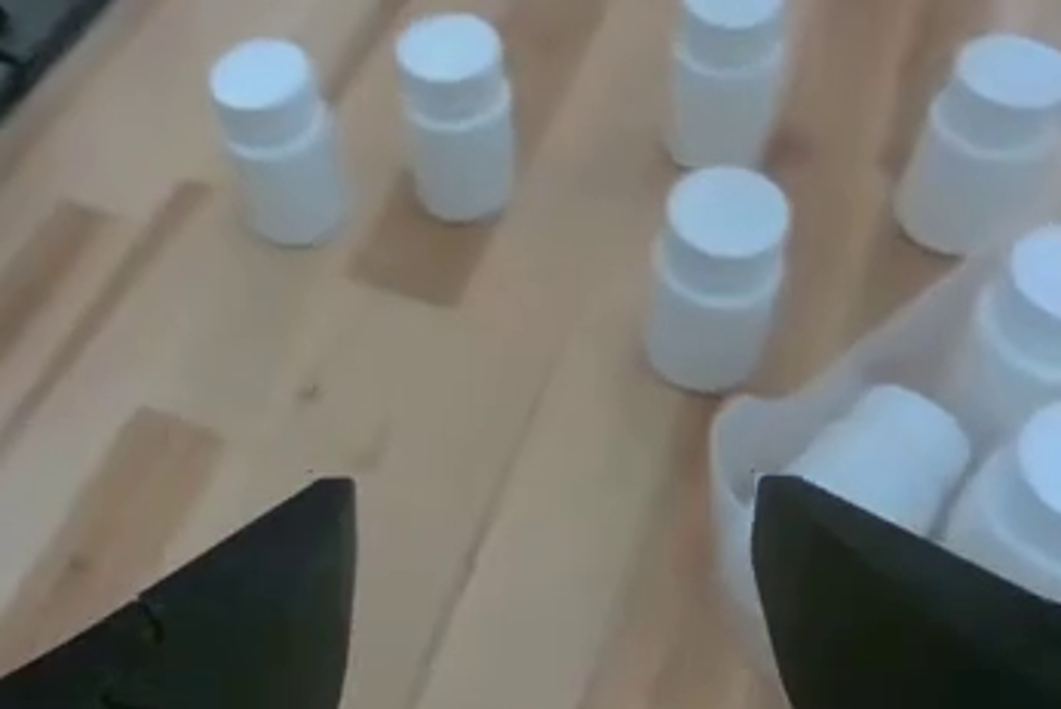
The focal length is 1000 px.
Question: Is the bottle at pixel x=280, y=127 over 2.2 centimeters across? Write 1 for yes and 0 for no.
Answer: 1

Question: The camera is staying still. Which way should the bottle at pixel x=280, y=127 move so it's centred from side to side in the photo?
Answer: right

